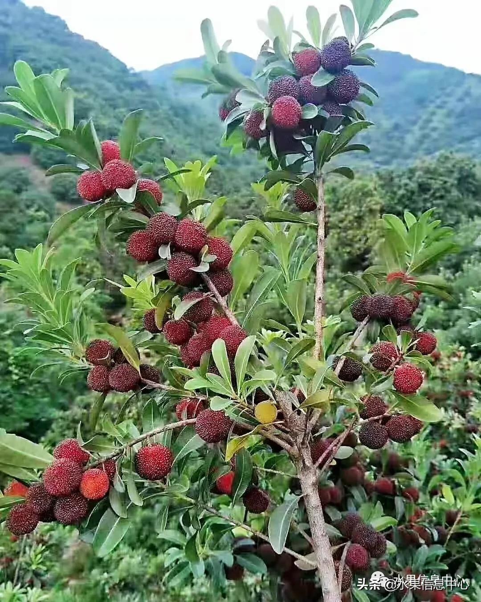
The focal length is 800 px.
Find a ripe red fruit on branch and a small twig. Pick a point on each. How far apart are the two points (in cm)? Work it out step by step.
Ripe red fruit on branch: pixel (154, 462), depth ≈ 61.9 cm
Small twig: pixel (220, 300), depth ≈ 62.5 cm
Offset across the image ≈ 13.5 cm
Depth offset = 62.5 - 61.9 = 0.6 cm
Total distance = √(offset across the image² + depth offset²) = √(13.5² + 0.6²) = 13.5 cm
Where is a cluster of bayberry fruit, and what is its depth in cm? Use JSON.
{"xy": [76, 486], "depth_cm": 58.5}
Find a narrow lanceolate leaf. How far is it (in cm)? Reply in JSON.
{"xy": [281, 523], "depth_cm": 64.8}
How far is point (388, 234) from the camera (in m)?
0.703
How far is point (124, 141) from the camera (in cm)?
61.9
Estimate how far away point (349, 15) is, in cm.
66.9
